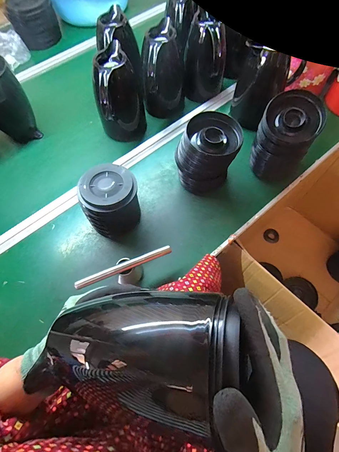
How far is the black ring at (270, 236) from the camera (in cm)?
97.8
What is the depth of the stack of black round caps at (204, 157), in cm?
58.2
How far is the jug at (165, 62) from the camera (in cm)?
67.4
